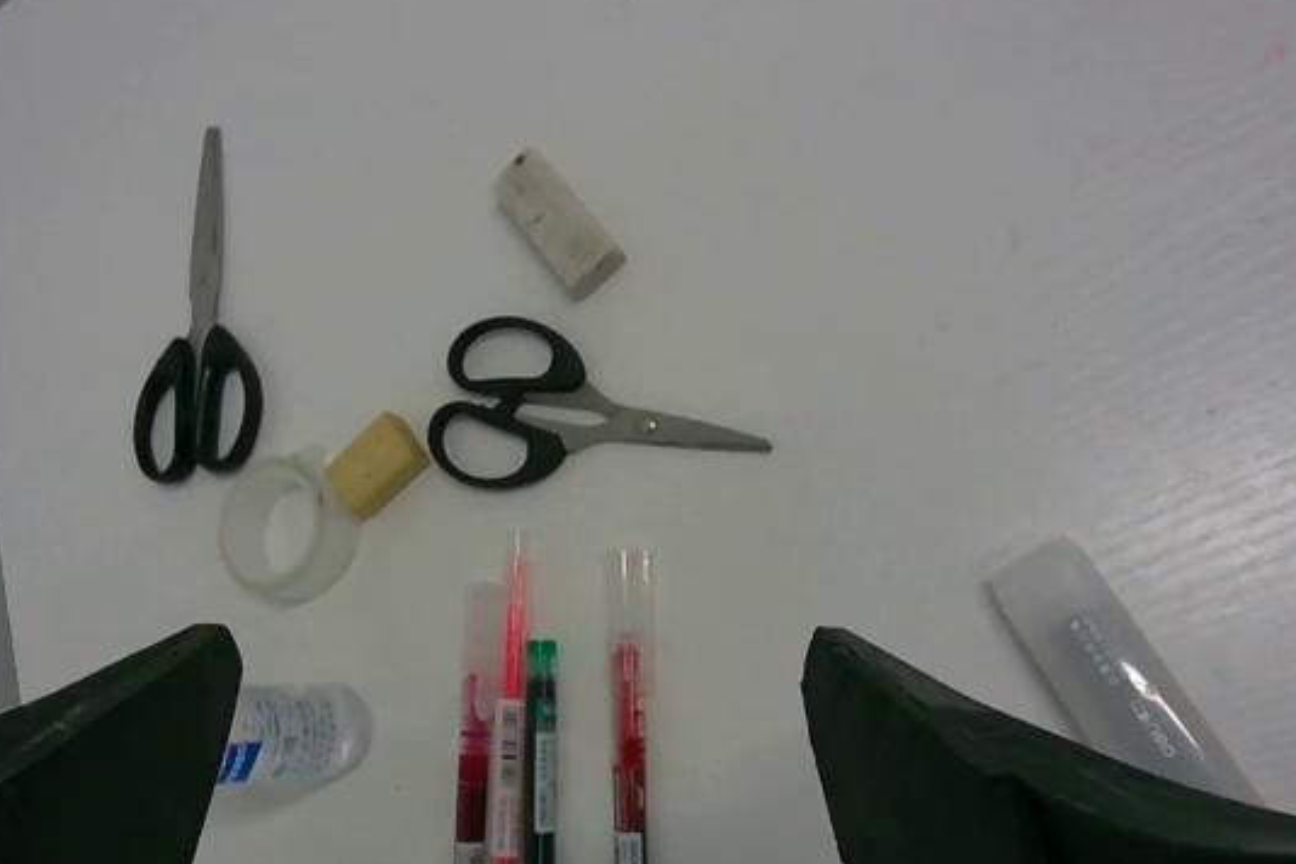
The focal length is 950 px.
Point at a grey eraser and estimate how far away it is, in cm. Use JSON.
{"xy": [532, 192], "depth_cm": 31.6}
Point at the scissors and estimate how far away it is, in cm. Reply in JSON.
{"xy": [564, 387], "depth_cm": 30.8}
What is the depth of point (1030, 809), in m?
0.079
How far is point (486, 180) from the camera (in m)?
0.338
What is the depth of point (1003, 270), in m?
0.255
